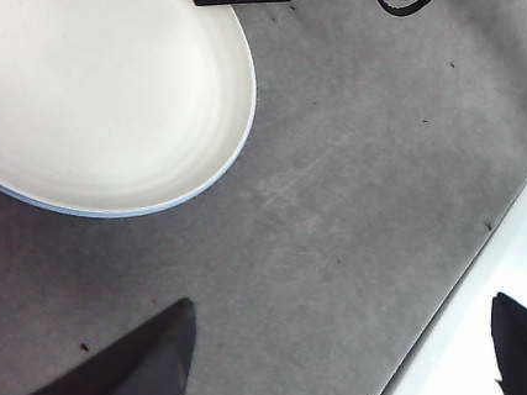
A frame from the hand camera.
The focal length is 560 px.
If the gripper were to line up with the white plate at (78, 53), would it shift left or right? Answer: Left.
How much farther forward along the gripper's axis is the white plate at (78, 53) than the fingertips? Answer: 0.223 meters.
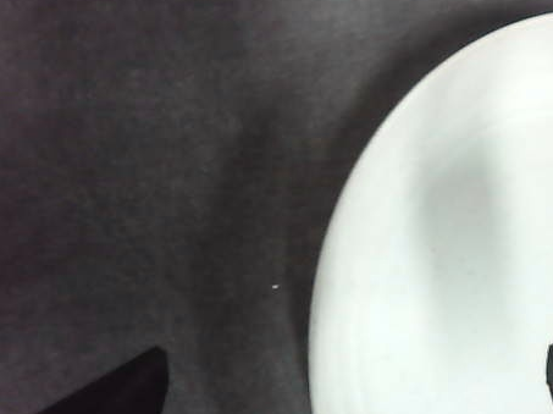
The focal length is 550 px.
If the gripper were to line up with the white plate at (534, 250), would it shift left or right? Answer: Right.
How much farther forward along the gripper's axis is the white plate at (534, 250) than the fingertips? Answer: 0.071 meters.
